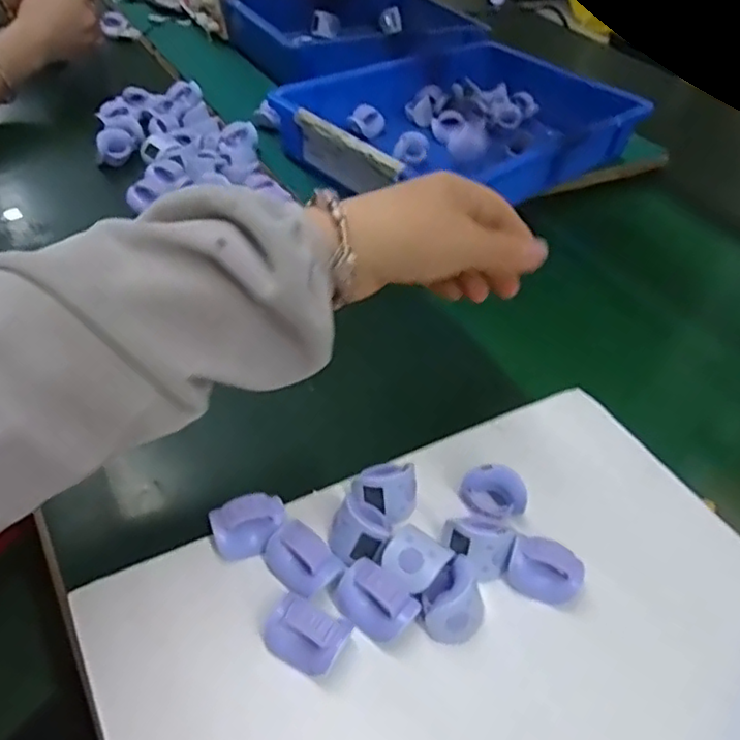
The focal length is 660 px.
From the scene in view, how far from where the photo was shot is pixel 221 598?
0.374 m

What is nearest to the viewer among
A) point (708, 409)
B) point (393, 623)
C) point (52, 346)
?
point (52, 346)

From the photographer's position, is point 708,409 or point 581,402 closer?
point 581,402

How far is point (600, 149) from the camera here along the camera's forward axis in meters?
0.712

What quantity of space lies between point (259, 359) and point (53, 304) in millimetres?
96

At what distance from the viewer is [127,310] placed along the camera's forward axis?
0.264 m

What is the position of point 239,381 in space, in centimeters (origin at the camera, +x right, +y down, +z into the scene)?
(-6.3, 0.6, 31.5)

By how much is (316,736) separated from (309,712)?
12 mm

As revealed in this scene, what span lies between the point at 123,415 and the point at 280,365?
0.078 metres

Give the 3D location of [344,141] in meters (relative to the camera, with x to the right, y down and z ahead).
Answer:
(-0.023, -0.209, 0.597)

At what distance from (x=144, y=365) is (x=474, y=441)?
251mm

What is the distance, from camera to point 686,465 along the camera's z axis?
151.3 cm

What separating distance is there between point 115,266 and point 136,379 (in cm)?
4.7

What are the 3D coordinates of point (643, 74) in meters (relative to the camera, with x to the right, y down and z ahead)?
(0.644, -0.695, 1.545)

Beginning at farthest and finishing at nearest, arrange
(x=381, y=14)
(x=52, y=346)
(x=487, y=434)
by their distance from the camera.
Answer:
(x=381, y=14), (x=487, y=434), (x=52, y=346)

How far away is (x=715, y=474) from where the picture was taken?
57.21 inches

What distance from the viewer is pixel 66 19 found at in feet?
2.350

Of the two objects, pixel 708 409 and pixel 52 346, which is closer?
pixel 52 346

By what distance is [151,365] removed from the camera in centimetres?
27.6

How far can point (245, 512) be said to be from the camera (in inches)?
14.30

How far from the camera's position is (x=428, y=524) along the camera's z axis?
0.408m

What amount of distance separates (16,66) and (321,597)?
669mm
